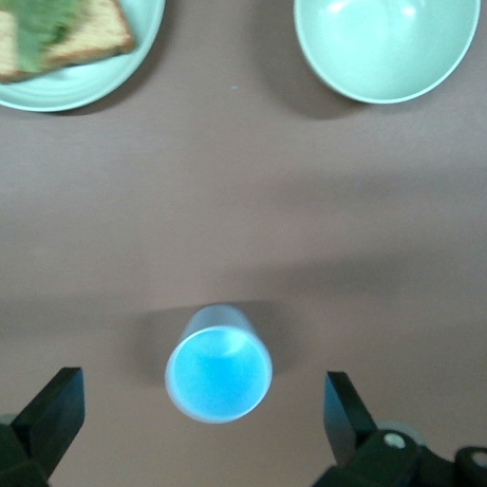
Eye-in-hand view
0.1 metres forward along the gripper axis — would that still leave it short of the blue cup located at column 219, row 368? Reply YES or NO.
YES.
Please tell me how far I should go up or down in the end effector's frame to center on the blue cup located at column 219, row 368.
Down: 0.075 metres.
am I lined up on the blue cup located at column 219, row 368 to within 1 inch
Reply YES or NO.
NO.
